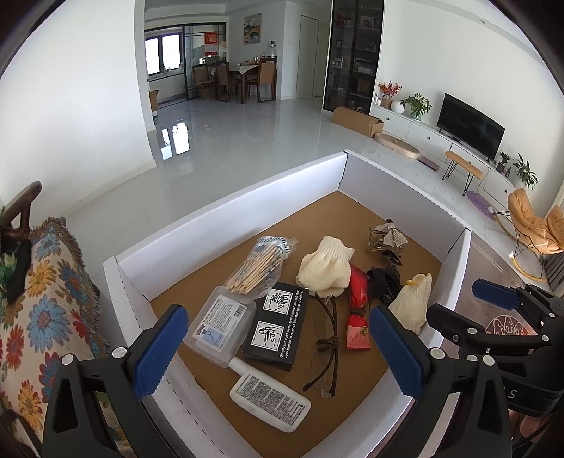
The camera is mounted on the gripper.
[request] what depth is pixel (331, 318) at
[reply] The scene depth at pixel (331, 318) is 23.3 centimeters.
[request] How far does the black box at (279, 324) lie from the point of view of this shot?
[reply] From the lens, the black box at (279, 324) is about 19.5 centimeters away.
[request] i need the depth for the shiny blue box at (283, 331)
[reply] I don't see the shiny blue box anywhere in the frame.
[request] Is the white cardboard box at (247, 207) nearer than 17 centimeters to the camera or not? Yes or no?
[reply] No
